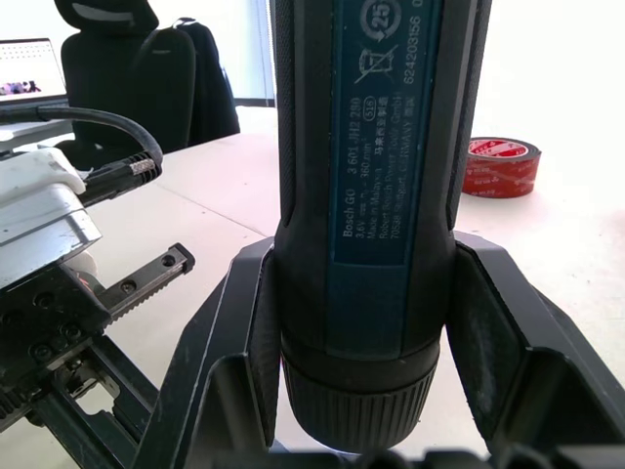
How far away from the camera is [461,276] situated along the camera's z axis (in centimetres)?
7.6

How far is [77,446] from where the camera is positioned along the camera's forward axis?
0.369ft

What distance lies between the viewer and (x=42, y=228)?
3.52 inches

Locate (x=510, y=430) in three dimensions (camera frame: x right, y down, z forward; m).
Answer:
(0.033, 0.033, 0.062)

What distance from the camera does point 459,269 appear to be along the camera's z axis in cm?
7.7

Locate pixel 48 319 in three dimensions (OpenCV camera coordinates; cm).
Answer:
(-7.9, 2.6, 11.2)

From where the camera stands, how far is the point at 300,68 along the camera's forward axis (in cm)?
6.1

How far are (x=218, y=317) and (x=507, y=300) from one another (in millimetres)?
48

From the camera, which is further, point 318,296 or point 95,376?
point 95,376

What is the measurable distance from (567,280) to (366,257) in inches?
12.08

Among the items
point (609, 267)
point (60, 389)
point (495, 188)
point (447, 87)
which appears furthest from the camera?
point (495, 188)

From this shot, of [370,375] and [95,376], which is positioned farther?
[95,376]

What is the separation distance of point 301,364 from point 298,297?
1.8 centimetres

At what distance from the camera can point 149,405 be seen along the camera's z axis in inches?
4.83

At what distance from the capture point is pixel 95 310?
11.8cm

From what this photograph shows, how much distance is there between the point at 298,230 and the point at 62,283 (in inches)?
3.41

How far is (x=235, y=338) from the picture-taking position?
6.0 centimetres

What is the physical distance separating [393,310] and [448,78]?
0.137ft

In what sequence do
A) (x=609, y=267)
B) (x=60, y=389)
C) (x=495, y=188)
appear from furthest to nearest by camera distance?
(x=495, y=188) → (x=609, y=267) → (x=60, y=389)

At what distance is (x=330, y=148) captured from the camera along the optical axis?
6.3 centimetres

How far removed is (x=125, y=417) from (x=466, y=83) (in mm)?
134

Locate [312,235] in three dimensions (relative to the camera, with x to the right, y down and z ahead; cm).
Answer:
(0.0, 0.1, 7.0)

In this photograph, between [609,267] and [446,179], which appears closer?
[446,179]
